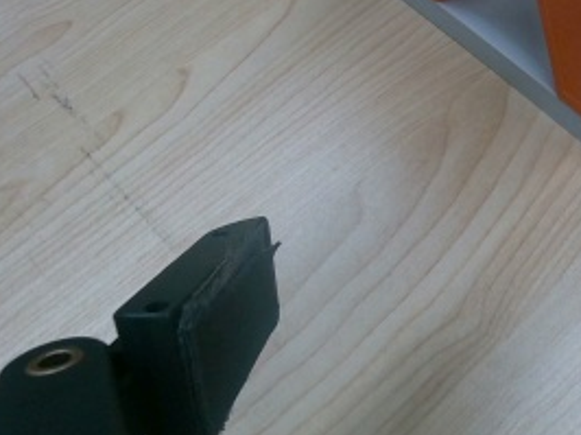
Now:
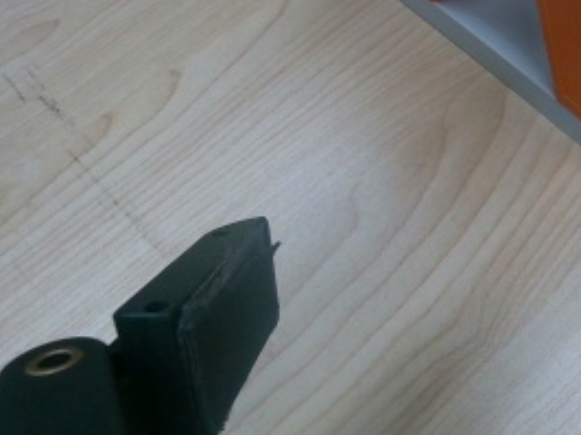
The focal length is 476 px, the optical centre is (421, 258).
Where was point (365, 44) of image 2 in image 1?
[370, 43]
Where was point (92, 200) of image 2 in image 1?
[104, 194]
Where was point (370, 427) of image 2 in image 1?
[373, 416]
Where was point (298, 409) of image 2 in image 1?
[303, 399]
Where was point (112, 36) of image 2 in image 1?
[123, 36]
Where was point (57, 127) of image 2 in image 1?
[70, 125]
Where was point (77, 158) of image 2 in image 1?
[89, 154]
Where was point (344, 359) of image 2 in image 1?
[348, 350]
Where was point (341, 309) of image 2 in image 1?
[346, 301]
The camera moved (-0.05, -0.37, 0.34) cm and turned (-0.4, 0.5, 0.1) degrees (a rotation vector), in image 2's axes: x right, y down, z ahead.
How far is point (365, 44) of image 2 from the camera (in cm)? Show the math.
In image 1: (370, 43)
Lens distortion: small
Without the rotation = (370, 43) rotated by (0.4, -0.5, -0.1) degrees = (365, 39)
Shift in y = 39 - 44 = -5 px, too small to triangulate
Estimated depth: about 21.7 cm
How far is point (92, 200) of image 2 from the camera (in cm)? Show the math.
In image 1: (104, 194)
Lens distortion: small
Without the rotation = (104, 194) rotated by (0.4, -0.5, -0.1) degrees = (98, 191)
Shift in y = 191 - 200 = -9 px, too small to triangulate
Estimated depth: about 18.6 cm
